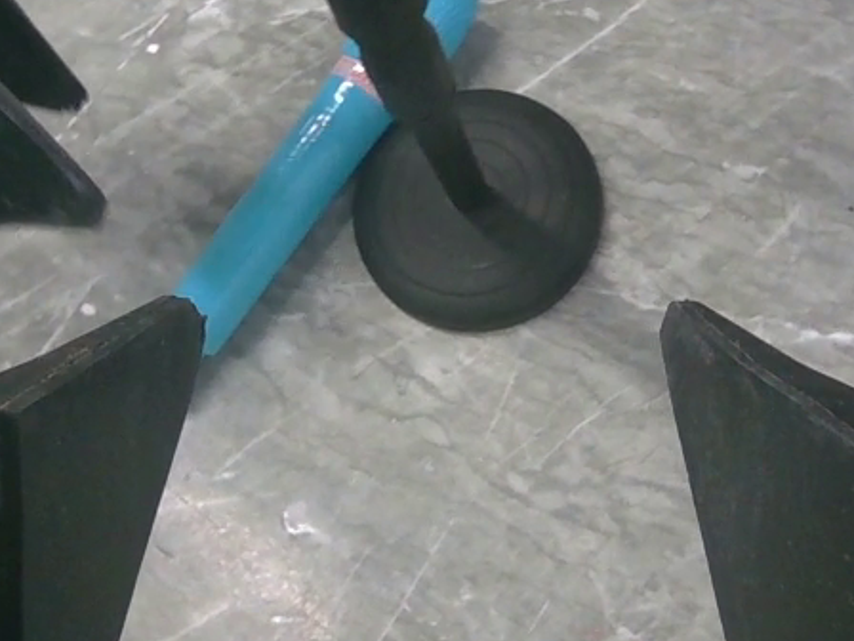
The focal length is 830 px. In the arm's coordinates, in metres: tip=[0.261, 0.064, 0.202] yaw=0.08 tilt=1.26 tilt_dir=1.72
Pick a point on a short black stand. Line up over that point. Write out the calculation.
Short black stand: pixel (479, 210)
Going straight down, the gripper lands at: (546, 441)
Error right in the image: about -0.024 m
Error up in the image: about 0.093 m
Image right, in the arm's axes = (cos(yaw), sin(yaw)) = (cos(0.08), sin(0.08)) = (0.997, 0.080)
Image up, in the arm's axes = (-sin(yaw), cos(yaw)) = (-0.080, 0.997)
Move = error right * image right + error up * image up = -0.024 * (0.997, 0.080) + 0.093 * (-0.080, 0.997) = (-0.031, 0.091) m
New position = tip + move = (0.261, 0.064) + (-0.031, 0.091) = (0.230, 0.155) m
Length of the move = sqrt((-0.031)^2 + 0.091^2) = 0.096 m
Already lined up (within 0.02 m)? 0.096 >= 0.02, so no
